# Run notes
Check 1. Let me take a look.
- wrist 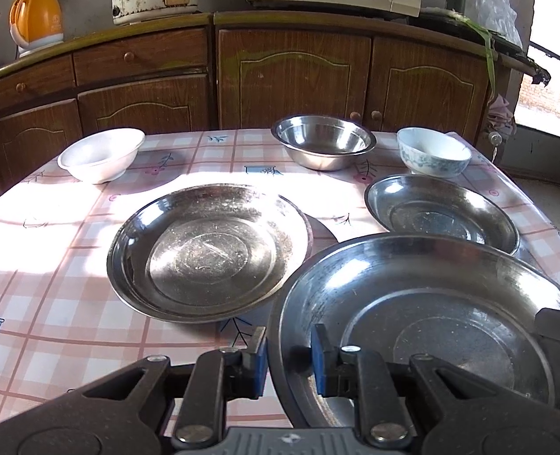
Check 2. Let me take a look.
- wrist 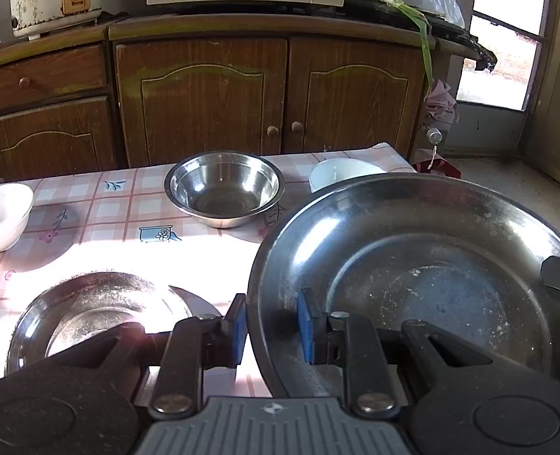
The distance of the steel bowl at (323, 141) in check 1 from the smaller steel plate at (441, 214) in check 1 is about 25 cm.
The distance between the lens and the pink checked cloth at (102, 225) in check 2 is 46 cm.
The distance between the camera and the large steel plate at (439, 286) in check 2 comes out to 19 cm.
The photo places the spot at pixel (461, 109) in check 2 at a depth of 167 cm.
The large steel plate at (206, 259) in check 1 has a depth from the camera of 35 cm.
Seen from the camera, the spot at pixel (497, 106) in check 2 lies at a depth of 171 cm.
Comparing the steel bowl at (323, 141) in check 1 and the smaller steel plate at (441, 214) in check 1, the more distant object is the steel bowl.
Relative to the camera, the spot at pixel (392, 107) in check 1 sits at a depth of 81 cm.
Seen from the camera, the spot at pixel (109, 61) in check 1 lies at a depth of 69 cm.
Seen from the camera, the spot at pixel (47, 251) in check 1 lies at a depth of 35 cm.
